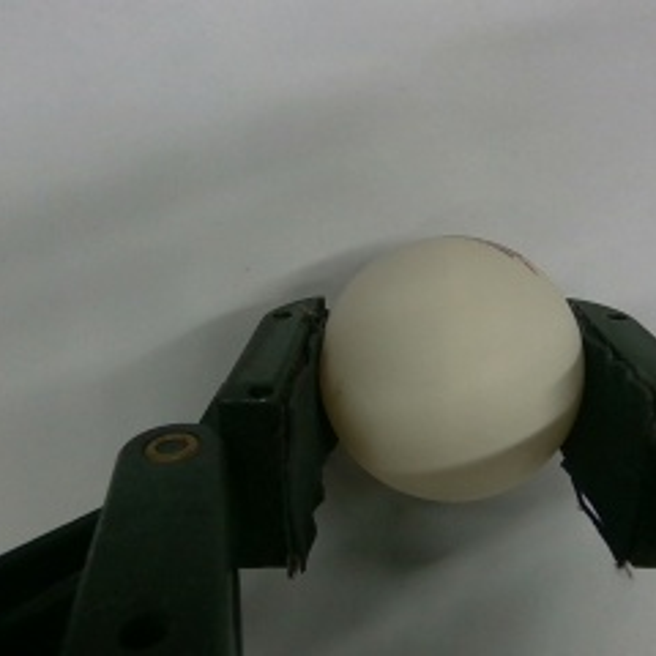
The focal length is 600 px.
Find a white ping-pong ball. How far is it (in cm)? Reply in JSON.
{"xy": [449, 362], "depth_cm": 6.8}
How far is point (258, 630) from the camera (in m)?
0.099
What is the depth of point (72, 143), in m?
0.114
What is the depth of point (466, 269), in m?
0.074
